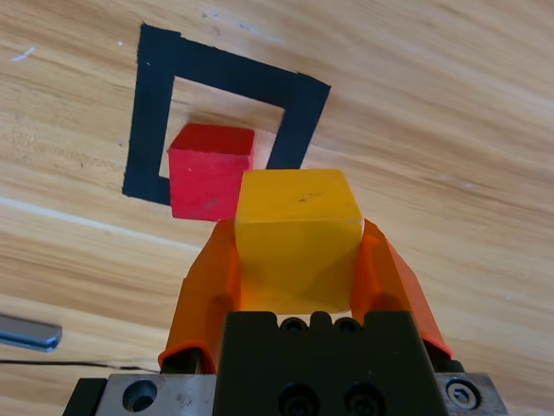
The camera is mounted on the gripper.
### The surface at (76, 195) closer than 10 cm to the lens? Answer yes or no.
No.

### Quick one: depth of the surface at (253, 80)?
Around 20.0 cm.

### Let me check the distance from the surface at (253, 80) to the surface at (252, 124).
Around 2.4 cm.

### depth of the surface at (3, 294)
I'd estimate 28.4 cm.

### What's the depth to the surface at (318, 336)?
Maybe 7.7 cm.

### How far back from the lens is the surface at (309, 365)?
7.1 cm, roughly.

